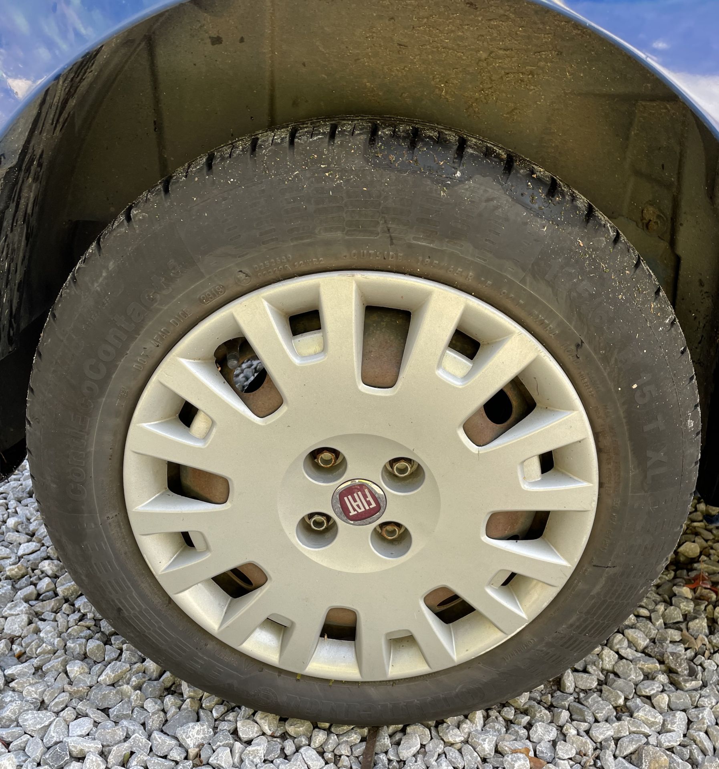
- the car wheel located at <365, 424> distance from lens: 94.5 centimeters
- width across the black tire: 58.2 centimeters
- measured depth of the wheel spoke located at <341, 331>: 92.8 centimeters
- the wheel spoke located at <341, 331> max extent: 9.1 centimeters
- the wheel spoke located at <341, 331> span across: 3.3 centimeters
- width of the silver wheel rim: 43.1 centimeters
